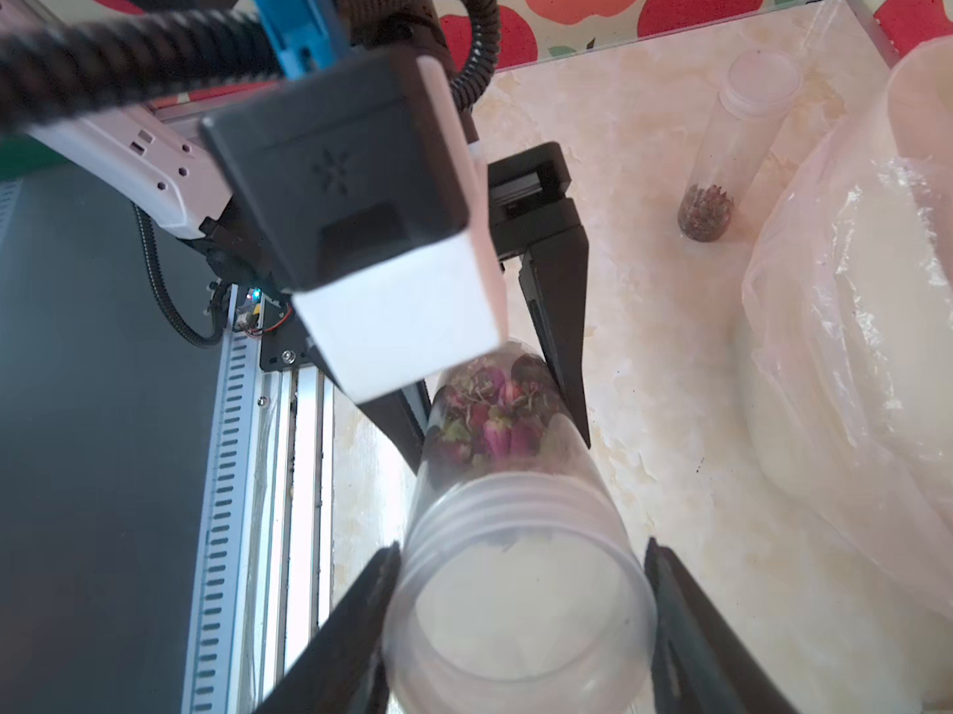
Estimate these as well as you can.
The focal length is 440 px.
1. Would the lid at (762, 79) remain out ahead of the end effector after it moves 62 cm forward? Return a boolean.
False
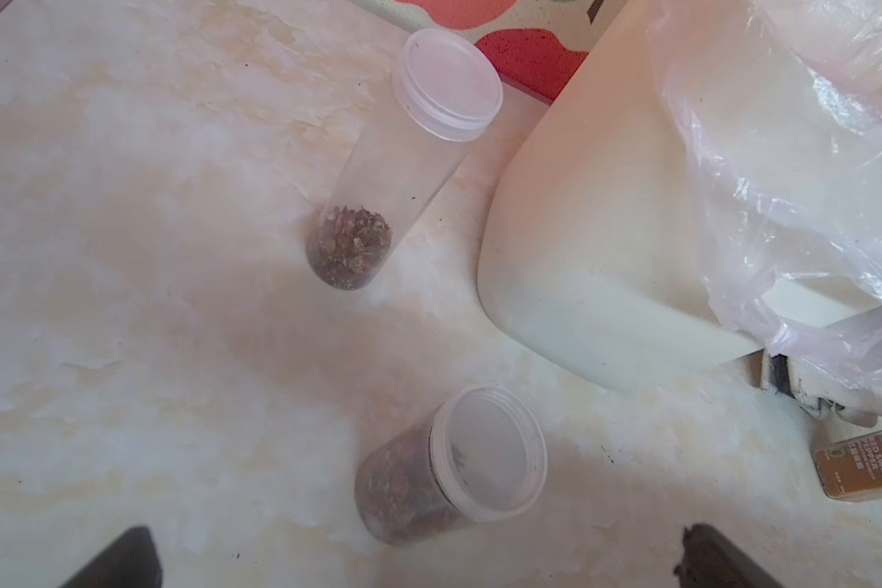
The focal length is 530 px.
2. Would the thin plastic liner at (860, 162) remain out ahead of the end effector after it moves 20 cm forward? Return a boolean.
False
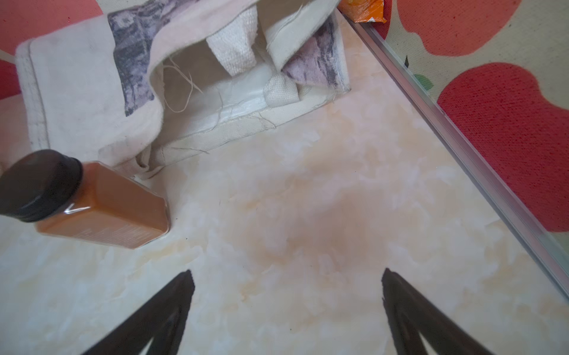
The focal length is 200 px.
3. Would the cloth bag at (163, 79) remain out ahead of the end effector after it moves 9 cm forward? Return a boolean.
True
